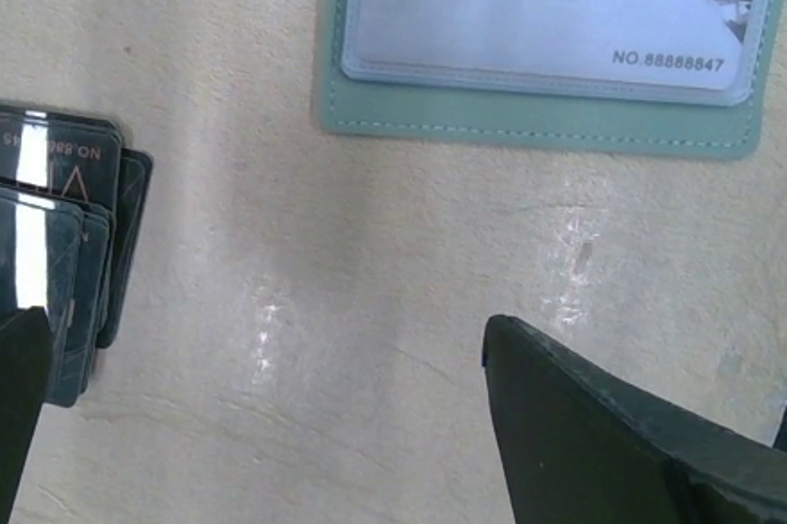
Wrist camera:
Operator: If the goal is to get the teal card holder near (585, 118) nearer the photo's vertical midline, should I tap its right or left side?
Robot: right
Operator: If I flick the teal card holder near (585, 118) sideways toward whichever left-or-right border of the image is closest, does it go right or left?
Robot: right
